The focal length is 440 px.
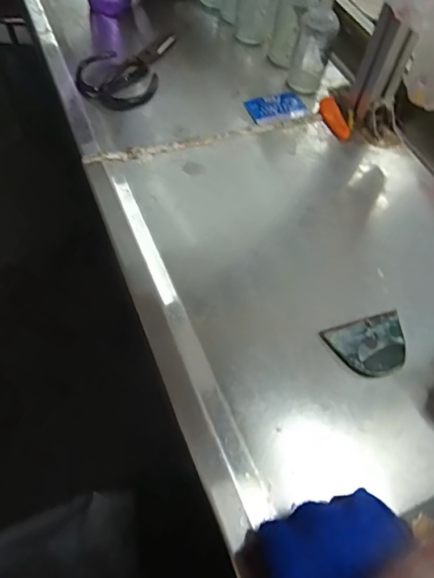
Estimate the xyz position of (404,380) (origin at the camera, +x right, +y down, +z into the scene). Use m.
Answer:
(0.177, 0.086, 0.418)

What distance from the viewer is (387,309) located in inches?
17.94

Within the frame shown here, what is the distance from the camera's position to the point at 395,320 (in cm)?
44.9

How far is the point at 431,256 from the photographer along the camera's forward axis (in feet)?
1.687

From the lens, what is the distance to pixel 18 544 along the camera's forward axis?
33.2cm

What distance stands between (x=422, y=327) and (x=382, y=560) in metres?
0.244

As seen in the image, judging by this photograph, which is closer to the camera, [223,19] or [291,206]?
[291,206]

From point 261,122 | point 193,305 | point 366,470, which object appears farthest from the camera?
point 261,122

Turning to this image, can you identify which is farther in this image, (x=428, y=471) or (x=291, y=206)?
(x=291, y=206)

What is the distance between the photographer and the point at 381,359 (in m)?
0.418

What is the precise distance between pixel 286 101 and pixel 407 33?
17.0cm

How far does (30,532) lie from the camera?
0.344 metres

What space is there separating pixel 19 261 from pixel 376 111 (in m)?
0.879

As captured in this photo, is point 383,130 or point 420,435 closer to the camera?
point 420,435

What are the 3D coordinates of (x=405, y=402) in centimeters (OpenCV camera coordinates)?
(17.4, 10.5, 40.7)

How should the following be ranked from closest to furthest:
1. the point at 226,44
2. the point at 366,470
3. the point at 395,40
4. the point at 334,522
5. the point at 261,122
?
the point at 334,522
the point at 366,470
the point at 395,40
the point at 261,122
the point at 226,44

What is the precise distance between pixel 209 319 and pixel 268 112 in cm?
33.7

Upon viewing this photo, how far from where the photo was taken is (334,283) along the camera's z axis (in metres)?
0.477

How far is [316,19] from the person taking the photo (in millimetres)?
596

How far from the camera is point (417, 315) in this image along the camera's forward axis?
1.498 ft

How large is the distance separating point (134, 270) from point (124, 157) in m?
0.177

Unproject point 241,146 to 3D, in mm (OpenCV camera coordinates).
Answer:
(32, -188, 584)

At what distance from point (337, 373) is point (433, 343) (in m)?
0.109
